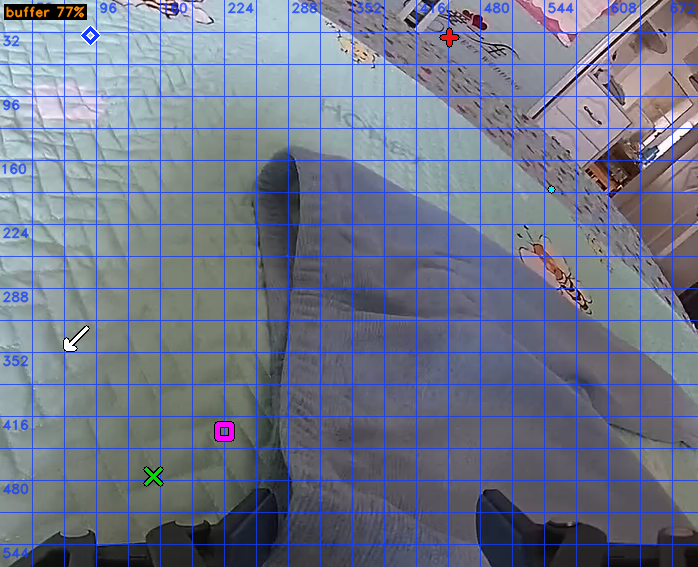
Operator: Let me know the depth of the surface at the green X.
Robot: 0.156 metres
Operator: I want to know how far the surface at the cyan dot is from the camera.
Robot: 1.036 metres
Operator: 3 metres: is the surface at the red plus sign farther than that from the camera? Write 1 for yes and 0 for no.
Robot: 0
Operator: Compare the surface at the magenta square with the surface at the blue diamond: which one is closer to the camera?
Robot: The surface at the magenta square
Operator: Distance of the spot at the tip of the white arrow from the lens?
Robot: 0.167 metres
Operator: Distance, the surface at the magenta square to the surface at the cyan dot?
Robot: 1.002 metres
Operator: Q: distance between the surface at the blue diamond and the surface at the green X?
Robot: 0.326 metres
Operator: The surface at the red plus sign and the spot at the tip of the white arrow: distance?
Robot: 2.421 metres
